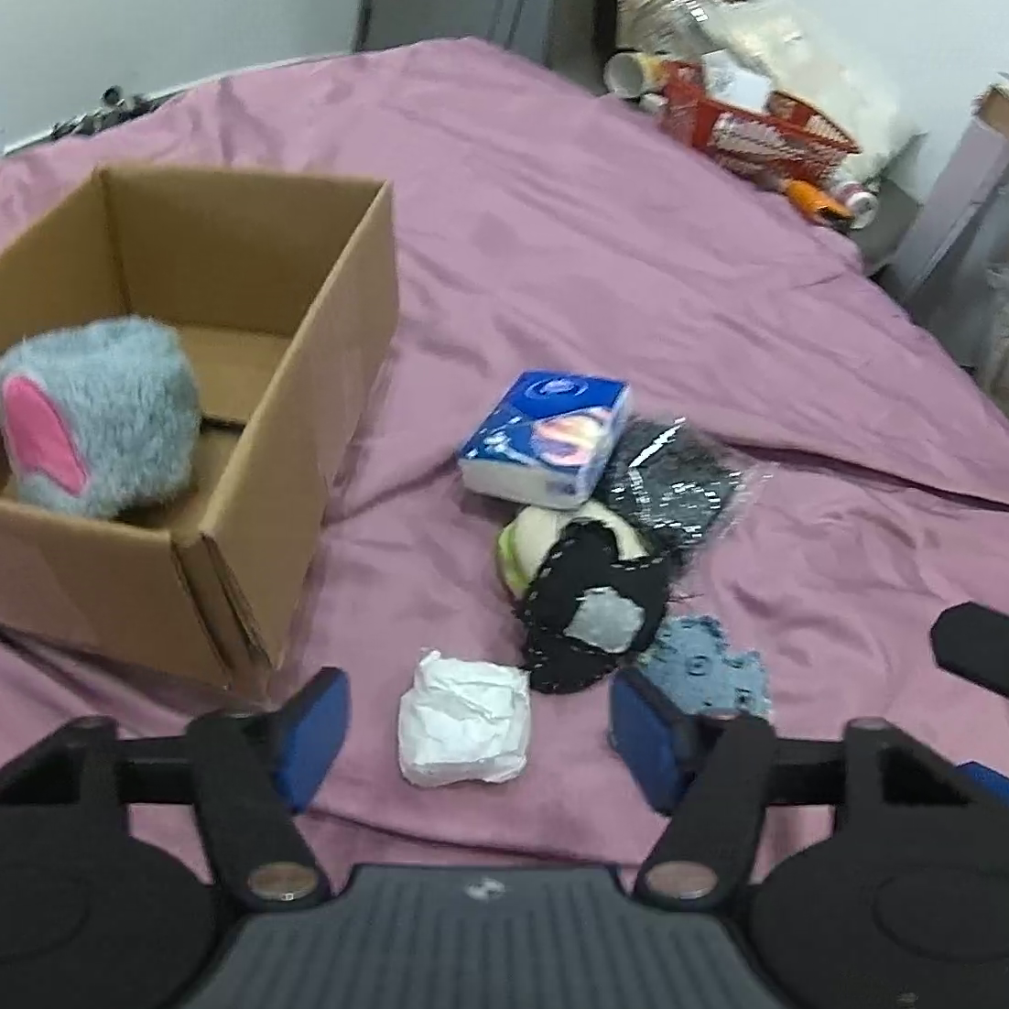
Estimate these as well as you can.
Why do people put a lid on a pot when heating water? A lid keeps the heat in, so the water boils sooner.
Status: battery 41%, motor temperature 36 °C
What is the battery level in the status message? 41%
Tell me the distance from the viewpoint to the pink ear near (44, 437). 206 millimetres
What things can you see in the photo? There is a cardboard box with a fuzzy grey-blue object in it, a blue and white packet, a shiny dark packet, a crumpled white wad, some black and blue fabric pieces, a red basket and a gripper on or around a pink-purple sheet.
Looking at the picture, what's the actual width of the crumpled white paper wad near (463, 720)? 45 millimetres
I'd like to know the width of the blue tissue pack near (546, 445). 56 millimetres
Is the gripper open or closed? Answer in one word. Open
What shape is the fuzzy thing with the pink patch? It is roughly a cube with rounded corners.
